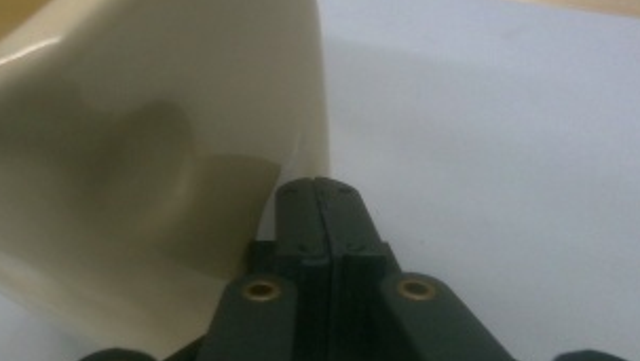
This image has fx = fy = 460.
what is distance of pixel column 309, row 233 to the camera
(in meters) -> 0.085 meters
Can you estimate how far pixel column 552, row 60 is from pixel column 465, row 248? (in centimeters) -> 9.9 centimeters
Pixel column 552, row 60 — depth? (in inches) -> 7.8 inches
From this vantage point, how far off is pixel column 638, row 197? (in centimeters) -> 15.8 centimeters
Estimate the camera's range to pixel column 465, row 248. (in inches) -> 5.9 inches
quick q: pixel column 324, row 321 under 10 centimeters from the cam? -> yes
